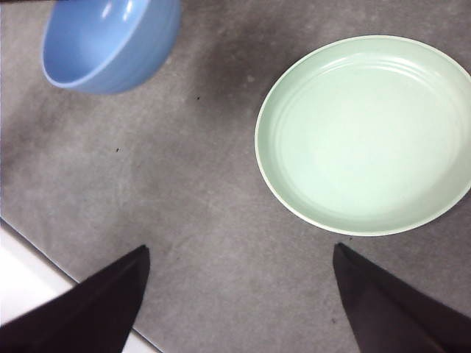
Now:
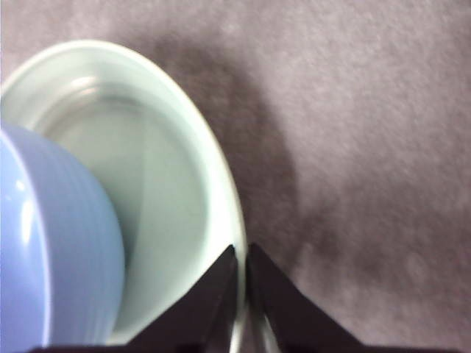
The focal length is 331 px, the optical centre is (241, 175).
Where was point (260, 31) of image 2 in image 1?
[323, 30]
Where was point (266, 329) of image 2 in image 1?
on the gripper
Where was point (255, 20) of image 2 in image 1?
[322, 26]
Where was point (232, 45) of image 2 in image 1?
[310, 32]
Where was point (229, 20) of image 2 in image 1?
[312, 23]
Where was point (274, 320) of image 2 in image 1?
on the gripper
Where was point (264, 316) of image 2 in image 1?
on the gripper
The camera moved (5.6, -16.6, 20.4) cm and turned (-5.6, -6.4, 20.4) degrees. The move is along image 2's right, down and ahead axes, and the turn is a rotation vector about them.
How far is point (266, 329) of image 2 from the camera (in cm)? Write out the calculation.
Same point in image 1: it moves with the camera, so can't triangulate
Depth ≈ 8.5 cm
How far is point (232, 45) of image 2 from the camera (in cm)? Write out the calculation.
Same point in image 1: (310, 32)
Lens distortion: small
Corrected for the turn = (310, 32) rotated by (5.6, 6.4, -20.4) degrees = (289, -35)
Parallax in y = -35 - 45 = -80 px
Pixels from centre = -35 - 175 = -210 px
Depth = (focal length * move down - pixels from centre * move ahead) / parallax = (331 * (-16.6) - (-210) * 20.4) / (-80) = (-5494.6 - (-4284)) / (-80) = -1210.6 / (-80) = 15.1 cm
